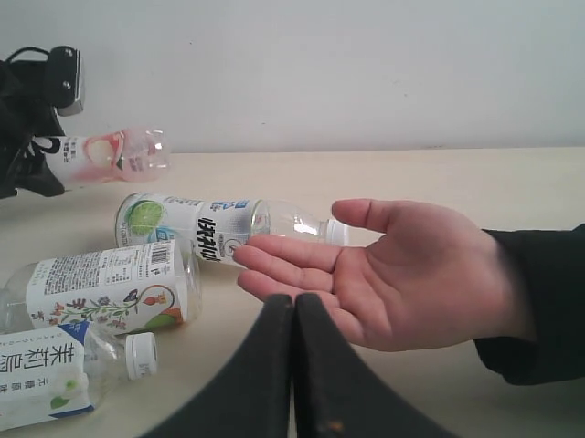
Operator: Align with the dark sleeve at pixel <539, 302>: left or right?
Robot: right
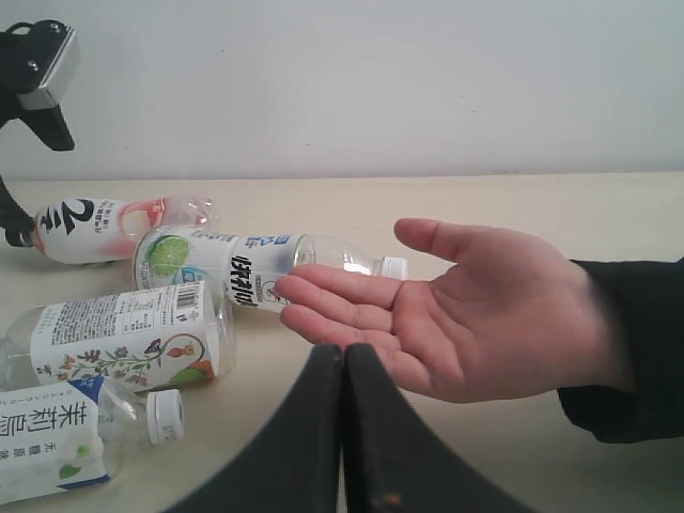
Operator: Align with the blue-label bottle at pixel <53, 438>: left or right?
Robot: left
